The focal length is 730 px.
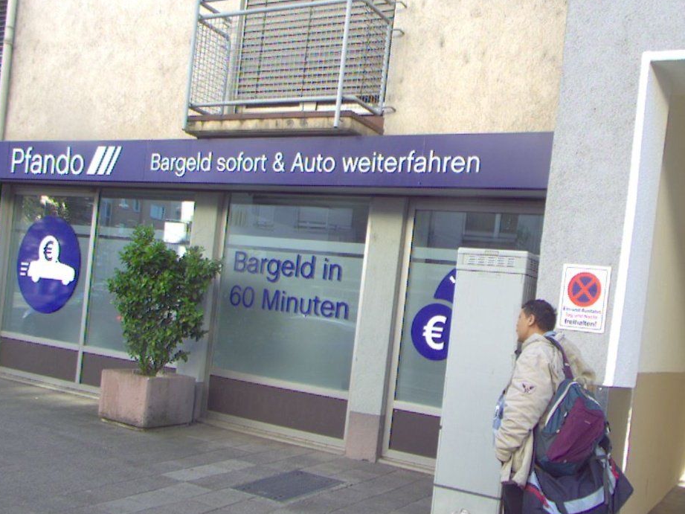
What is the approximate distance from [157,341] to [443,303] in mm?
2866

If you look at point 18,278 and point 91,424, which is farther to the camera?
point 18,278

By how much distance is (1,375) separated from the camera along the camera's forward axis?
32.4 ft

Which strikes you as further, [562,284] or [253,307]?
[253,307]

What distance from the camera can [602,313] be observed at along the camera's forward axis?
4476 mm

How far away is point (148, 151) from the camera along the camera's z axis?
8077mm

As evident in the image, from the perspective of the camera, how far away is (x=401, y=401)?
6850 mm

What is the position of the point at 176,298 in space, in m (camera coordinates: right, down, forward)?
(-1.66, 0.41, 7.52)

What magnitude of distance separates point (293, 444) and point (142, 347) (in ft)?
5.83

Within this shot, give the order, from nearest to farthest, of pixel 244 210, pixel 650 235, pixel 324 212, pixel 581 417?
pixel 581 417, pixel 650 235, pixel 244 210, pixel 324 212

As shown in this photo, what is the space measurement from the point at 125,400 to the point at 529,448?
16.0 feet

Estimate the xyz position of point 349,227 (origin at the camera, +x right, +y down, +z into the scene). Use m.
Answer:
(0.11, -0.38, 10.42)

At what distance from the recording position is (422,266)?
696cm

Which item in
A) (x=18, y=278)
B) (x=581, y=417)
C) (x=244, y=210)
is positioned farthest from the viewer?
(x=18, y=278)

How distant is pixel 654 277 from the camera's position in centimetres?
501

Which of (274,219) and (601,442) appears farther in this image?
(274,219)

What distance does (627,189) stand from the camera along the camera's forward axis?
448 centimetres

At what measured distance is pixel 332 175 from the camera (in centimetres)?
679

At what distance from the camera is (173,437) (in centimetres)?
713

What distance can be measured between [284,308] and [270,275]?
363mm

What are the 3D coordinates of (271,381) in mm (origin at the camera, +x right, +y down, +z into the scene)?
(-732, 1241, 7528)

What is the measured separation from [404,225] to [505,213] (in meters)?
0.98

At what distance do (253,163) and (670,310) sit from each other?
404cm
